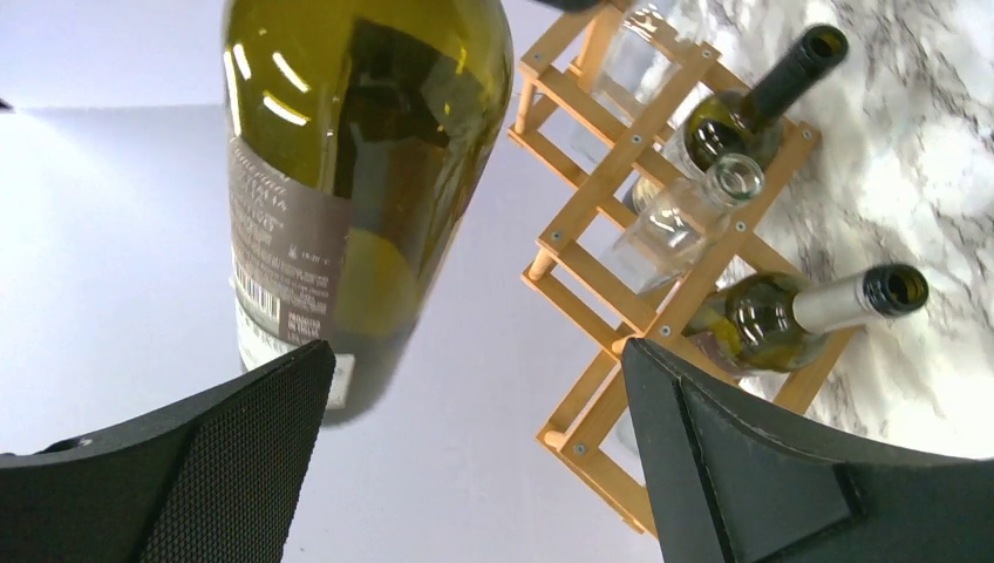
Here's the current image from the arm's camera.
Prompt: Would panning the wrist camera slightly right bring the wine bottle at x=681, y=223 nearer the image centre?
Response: yes

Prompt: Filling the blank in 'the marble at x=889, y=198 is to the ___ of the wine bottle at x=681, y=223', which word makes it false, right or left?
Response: left

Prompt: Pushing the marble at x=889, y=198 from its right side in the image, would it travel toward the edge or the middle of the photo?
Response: the middle

